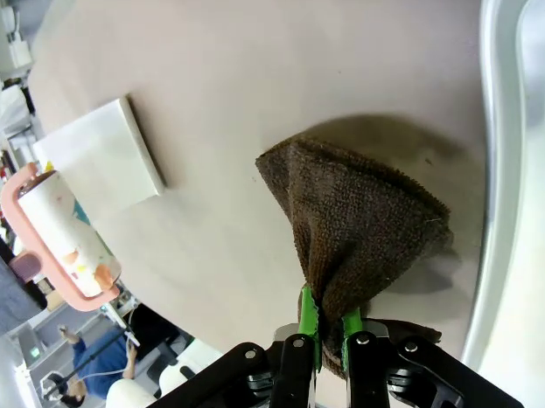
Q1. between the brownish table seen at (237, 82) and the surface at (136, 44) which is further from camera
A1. The surface at (136, 44).

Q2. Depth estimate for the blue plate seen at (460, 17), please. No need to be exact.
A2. I can't answer that: there isn't a blue plate in the photo.

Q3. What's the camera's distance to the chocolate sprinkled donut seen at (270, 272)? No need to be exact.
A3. I can't answer that: there isn't a chocolate sprinkled donut in the photo.

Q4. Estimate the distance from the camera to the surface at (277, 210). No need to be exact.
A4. Around 23 cm.

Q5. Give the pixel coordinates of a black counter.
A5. The camera can't see the black counter from here.

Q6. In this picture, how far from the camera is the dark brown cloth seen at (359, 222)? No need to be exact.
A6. Around 12 cm.

